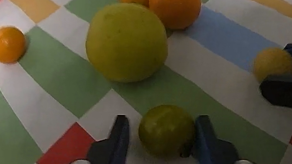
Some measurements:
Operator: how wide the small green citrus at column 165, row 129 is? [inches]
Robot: 1.1
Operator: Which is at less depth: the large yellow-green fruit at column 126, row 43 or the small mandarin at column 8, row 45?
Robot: large yellow-green fruit
